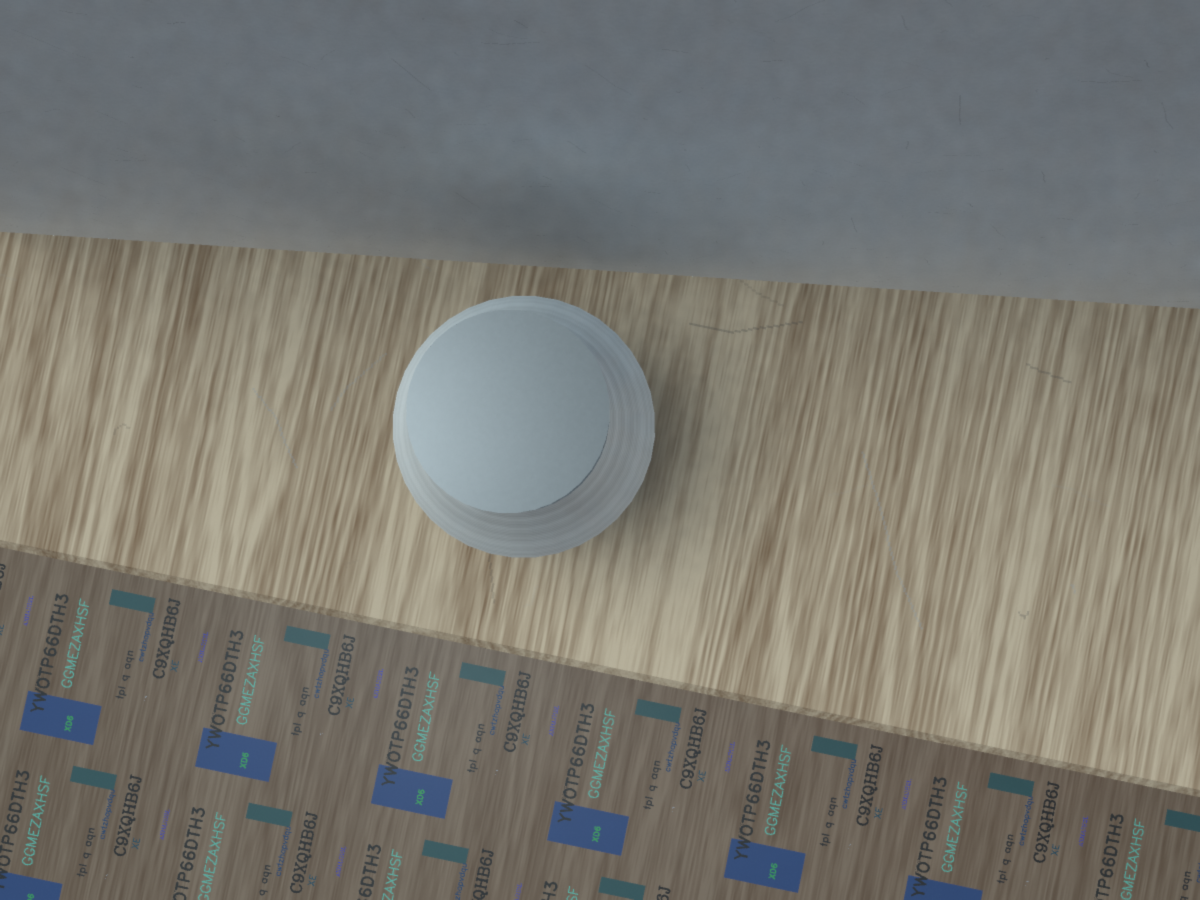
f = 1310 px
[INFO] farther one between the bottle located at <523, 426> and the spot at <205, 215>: spot at <205, 215>
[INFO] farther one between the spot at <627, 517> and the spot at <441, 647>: spot at <441, 647>
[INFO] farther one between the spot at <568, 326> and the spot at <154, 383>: spot at <154, 383>
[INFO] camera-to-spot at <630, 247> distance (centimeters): 29
